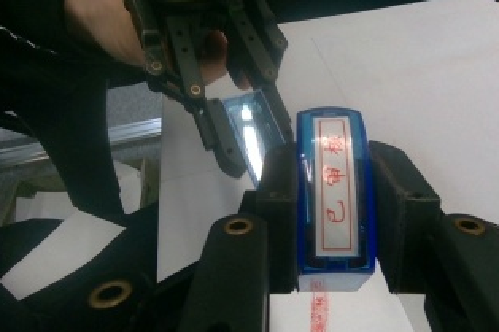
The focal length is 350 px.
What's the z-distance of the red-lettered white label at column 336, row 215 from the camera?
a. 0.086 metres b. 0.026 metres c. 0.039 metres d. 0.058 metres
a
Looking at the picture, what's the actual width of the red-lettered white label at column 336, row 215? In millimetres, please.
10 millimetres
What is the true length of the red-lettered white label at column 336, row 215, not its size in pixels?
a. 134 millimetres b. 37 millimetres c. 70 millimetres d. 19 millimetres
b
